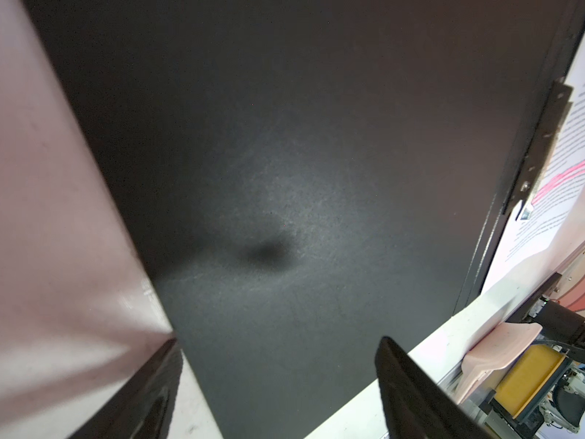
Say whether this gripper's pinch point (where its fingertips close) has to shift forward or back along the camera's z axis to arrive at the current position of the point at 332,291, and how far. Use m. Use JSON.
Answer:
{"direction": "forward", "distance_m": 0.037}

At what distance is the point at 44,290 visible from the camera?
0.060m

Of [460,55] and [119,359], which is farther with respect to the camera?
[460,55]

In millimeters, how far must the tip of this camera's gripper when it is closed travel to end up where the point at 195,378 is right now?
38

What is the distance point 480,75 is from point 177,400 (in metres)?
0.199

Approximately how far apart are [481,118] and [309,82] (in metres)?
0.117

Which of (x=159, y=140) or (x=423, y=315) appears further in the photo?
(x=423, y=315)

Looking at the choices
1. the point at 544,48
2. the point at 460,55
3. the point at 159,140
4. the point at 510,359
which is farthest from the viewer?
the point at 510,359

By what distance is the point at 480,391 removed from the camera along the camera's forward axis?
2.177 feet

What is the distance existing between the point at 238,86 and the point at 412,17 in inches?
2.77

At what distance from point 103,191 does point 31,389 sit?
0.062 meters

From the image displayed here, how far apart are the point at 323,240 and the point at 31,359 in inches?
4.09

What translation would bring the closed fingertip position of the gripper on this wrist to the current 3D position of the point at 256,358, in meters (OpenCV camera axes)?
(-0.010, 0.014, 0.026)

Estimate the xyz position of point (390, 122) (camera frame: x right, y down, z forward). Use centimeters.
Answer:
(4.0, -3.8, 10.4)

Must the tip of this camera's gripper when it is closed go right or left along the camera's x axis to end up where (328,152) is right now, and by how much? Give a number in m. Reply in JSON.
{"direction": "right", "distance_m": 0.021}

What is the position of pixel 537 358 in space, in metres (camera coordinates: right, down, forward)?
(0.722, 0.385, 0.787)

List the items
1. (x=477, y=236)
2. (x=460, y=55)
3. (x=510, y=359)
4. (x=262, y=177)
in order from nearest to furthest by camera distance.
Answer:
(x=262, y=177)
(x=460, y=55)
(x=477, y=236)
(x=510, y=359)

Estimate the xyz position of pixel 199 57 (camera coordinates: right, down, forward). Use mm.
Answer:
(-23, -38, 59)

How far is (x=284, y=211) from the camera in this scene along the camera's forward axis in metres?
0.094

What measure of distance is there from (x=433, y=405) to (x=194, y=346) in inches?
3.19

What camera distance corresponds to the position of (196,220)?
7.6cm

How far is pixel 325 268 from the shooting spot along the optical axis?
12.1cm

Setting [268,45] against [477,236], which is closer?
[268,45]

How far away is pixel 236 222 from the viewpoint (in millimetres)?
84

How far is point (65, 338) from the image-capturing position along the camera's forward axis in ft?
0.222

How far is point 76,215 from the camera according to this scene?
5.8 centimetres

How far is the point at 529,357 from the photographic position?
0.798 metres
